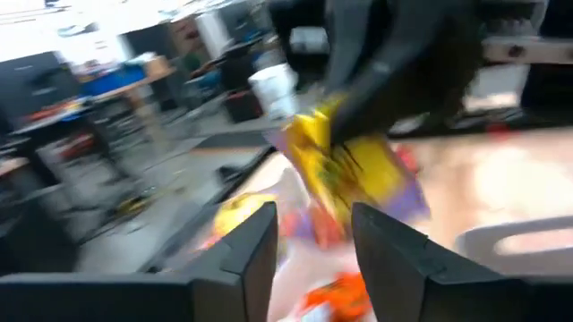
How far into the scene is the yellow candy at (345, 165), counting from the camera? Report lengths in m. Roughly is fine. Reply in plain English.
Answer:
Looking through the camera, the yellow candy at (345, 165) is about 0.13m away.
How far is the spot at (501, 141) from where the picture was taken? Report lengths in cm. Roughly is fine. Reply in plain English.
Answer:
Measured from the camera, the spot at (501, 141) is 47cm away.
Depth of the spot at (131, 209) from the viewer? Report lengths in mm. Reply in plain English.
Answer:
Along the camera's viewing axis, the spot at (131, 209) is 2874mm out.
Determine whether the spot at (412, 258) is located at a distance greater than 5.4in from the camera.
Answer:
no
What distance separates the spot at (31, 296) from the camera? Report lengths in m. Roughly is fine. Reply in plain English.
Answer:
The distance from the camera to the spot at (31, 296) is 0.04m.
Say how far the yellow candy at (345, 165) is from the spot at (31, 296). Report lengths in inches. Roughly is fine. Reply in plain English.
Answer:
Between the yellow candy at (345, 165) and the spot at (31, 296), the distance is 5in.
